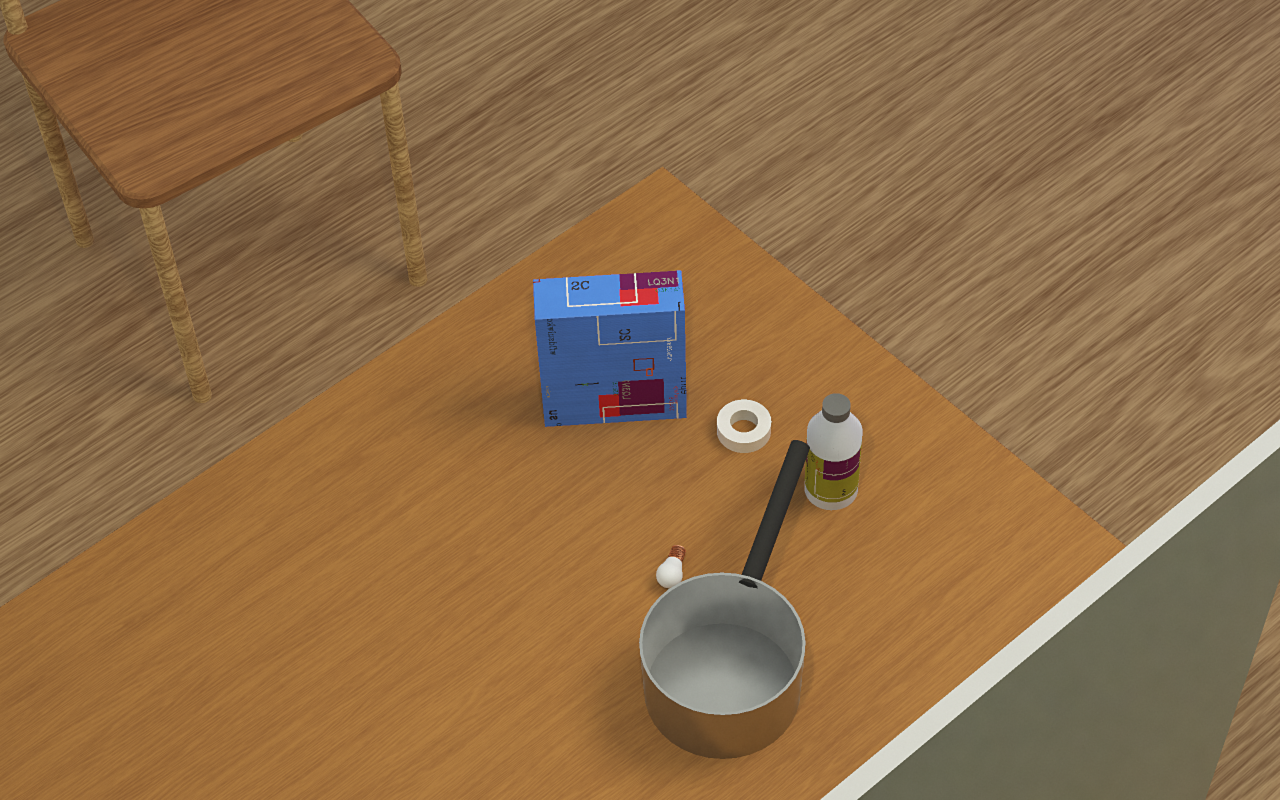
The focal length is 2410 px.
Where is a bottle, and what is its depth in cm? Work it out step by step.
Position in the image: (833, 455)
Opposite edges: (810, 449), (860, 453)
Span in the image = √((860 - 810)² + (453 - 449)²) = 50 px
Real span ≈ 5.4 cm
Depth = focal length · real span / span in the image = 2410 · 5.4 / 50 = 260.3 cm
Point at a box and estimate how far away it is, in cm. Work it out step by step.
Position in the image: (611, 347)
Opposite edges: (538, 353), (684, 344)
Span in the image = √((684 - 538)² + (353 - 344)²) = 146 px
Real span ≈ 16.0 cm
Depth = focal length · real span / span in the image = 2410 · 16.0 / 146 = 264.1 cm
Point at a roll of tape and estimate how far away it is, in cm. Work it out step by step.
Position in the image: (744, 438)
Opposite edges: (717, 426), (770, 426)
Span in the image = 770 - 717 = 53 px
Real span ≈ 6.0 cm
Depth = focal length · real span / span in the image = 2410 · 6.0 / 53 = 272.8 cm
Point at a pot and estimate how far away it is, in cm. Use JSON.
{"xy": [728, 648], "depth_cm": 257.1}
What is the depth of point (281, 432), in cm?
276.6
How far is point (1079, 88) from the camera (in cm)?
393.8
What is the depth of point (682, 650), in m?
2.571
